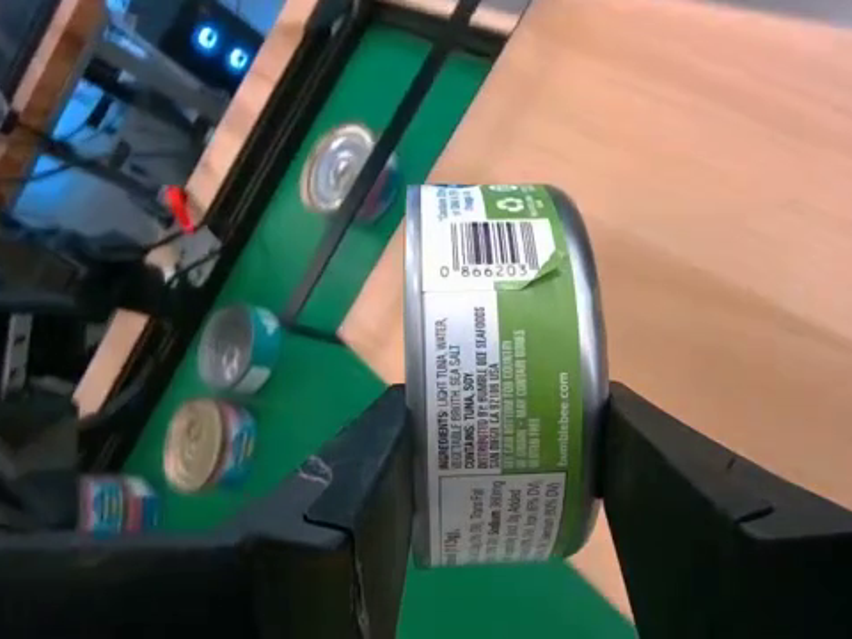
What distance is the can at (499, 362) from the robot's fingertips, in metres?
0.02 m
